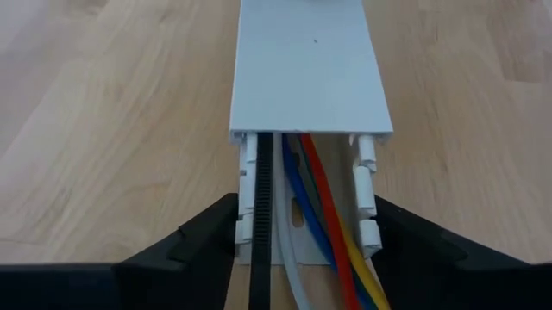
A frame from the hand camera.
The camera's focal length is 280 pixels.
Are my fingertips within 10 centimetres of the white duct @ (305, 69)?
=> Yes
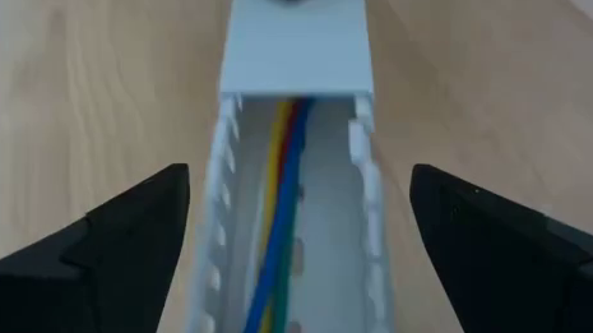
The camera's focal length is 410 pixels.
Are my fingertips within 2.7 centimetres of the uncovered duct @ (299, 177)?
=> No
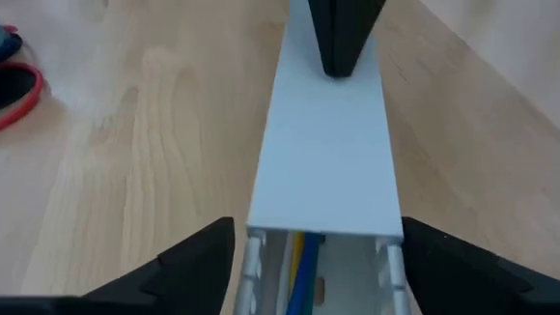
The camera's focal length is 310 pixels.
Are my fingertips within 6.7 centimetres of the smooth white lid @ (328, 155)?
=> Yes
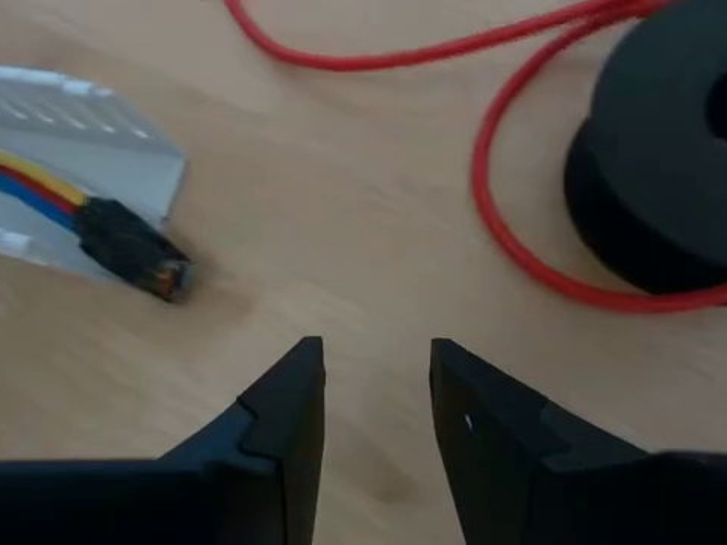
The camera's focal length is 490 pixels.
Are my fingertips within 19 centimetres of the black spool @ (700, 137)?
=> Yes
